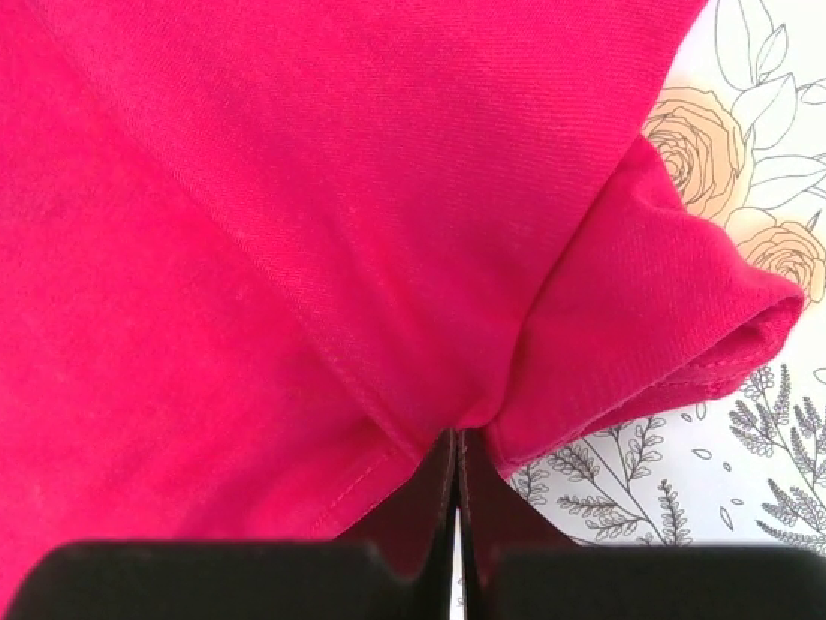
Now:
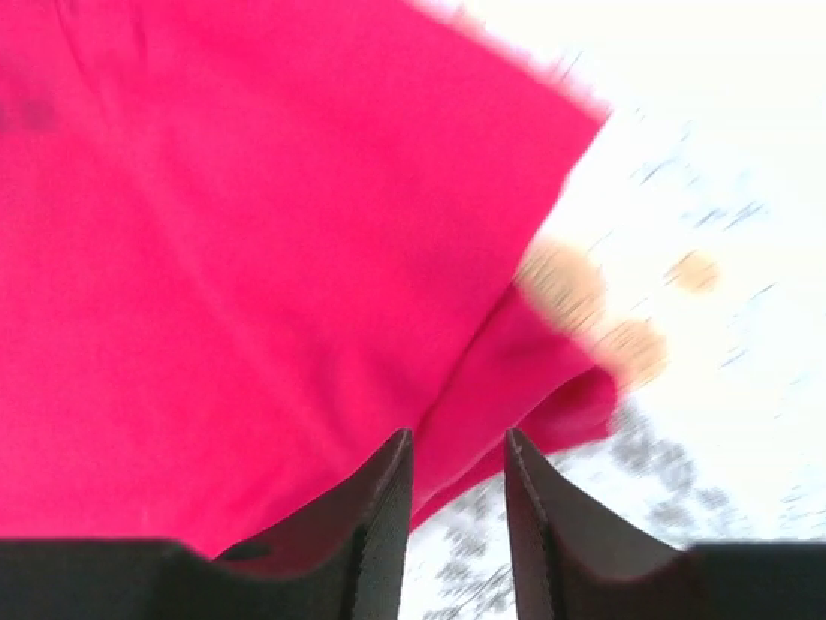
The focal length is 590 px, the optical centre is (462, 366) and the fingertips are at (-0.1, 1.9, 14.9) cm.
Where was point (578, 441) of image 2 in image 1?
[689, 401]
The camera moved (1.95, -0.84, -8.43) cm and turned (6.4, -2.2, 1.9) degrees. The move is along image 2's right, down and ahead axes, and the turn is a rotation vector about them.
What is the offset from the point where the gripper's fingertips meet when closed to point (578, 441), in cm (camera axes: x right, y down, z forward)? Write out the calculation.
In image 1: (689, 401)
Lens distortion: small
Corrected for the turn = (689, 401) rotated by (-6.4, 2.2, -1.9) degrees = (721, 461)
Shift in x = 721 - 578 = 143 px
Pixels from centre = 721 - 462 = 259 px
Depth = (focal length * move right - pixels from centre * move ahead) / shift = (590 * 1.95 - 259 * (-8.43)) / 143 = (1150.5 - (-2183.37)) / 143 = 3333.87 / 143 = 23.3 cm
Right of the camera = (x - centre x) * depth / focal length = (578 - 462) * 23.3 / 590 = 4.6 cm
Down from the camera = (y - centre y) * depth / focal length = (441 - 366) * 23.3 / 590 = 3.0 cm
Offset = (right, down, depth) - fingertips = (4.6, 3.0, 23.3) - (-0.1, 1.9, 14.9) = (4.7, 1.1, 8.4) cm
Between the fingers? no
